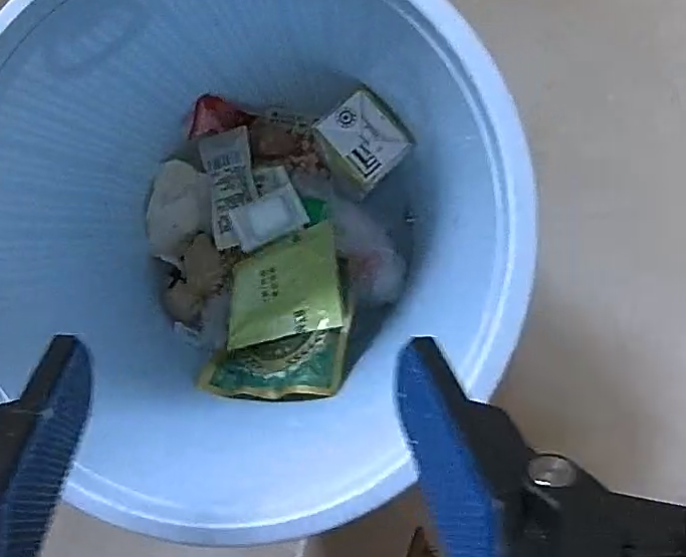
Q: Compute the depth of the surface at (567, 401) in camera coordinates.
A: About 44.2 cm.
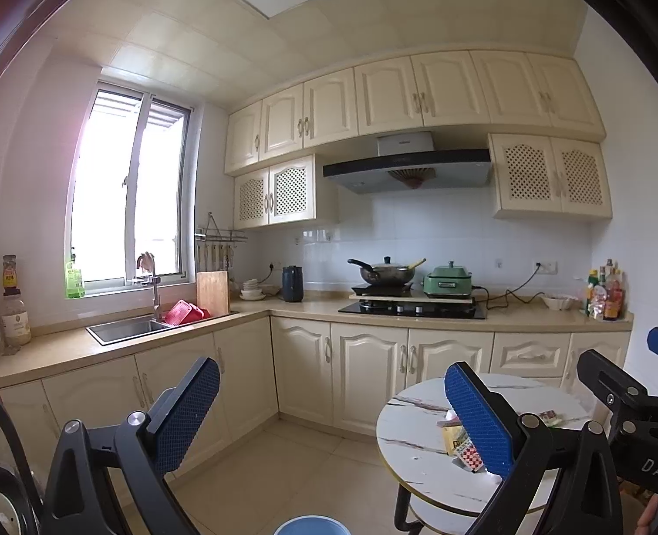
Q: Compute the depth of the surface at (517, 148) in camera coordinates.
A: About 117.1 cm.
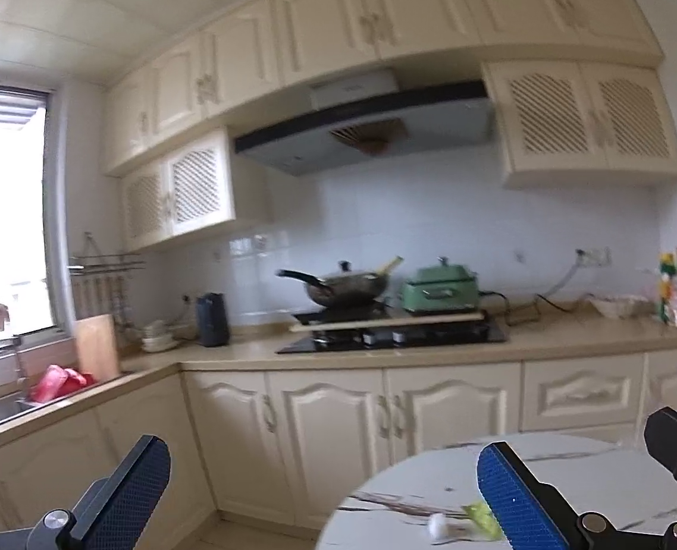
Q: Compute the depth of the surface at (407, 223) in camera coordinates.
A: About 164.9 cm.
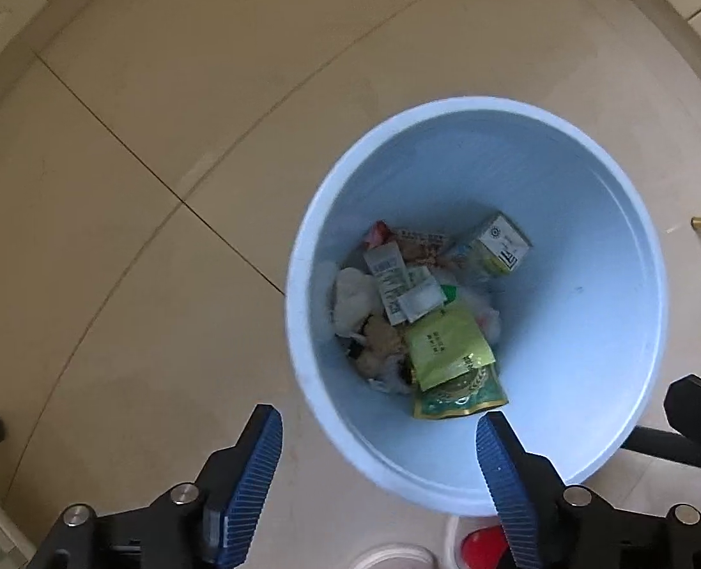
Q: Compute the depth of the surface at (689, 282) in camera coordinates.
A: About 55.0 cm.
